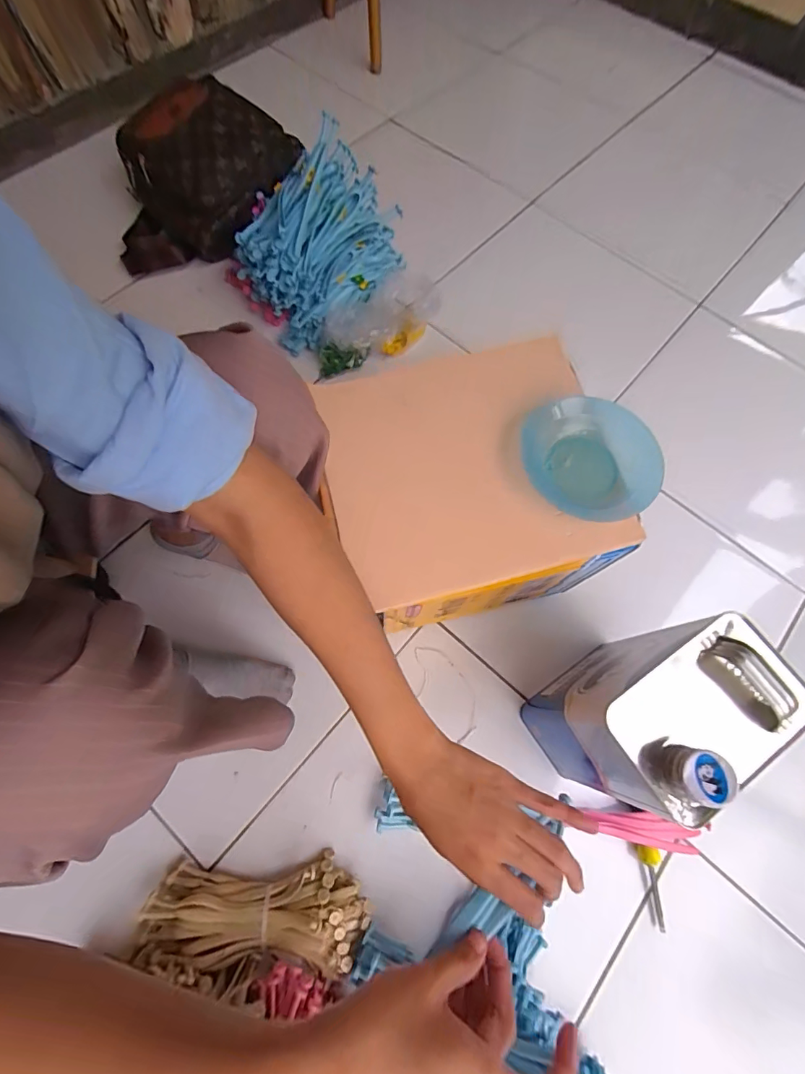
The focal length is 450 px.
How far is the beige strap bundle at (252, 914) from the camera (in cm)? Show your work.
Edges: (141, 908), (369, 921)
Actual span ≈ 25.0 cm
Span in the image = √((369 − 141)² + (921 − 908)²) = 228 px
Distance = focal length × actual span / span in the image = 450 × 25.0 / 228 = 49.3 cm
